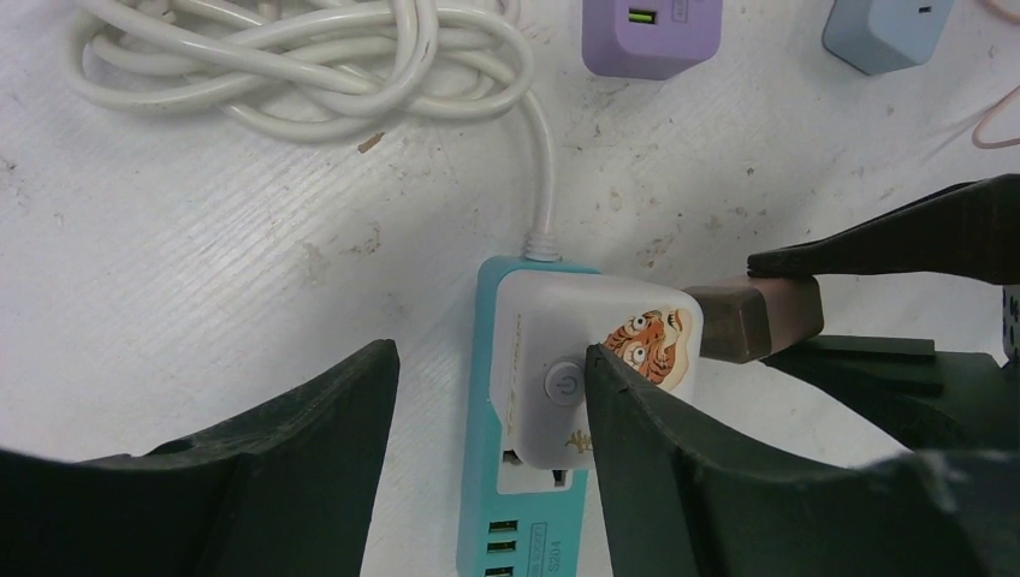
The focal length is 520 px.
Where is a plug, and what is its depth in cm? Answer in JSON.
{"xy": [646, 36], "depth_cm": 20.5}
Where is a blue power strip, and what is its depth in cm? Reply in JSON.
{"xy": [519, 540], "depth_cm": 22.2}
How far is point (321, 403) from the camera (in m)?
0.096
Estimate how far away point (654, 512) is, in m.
0.075
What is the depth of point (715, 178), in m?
0.257
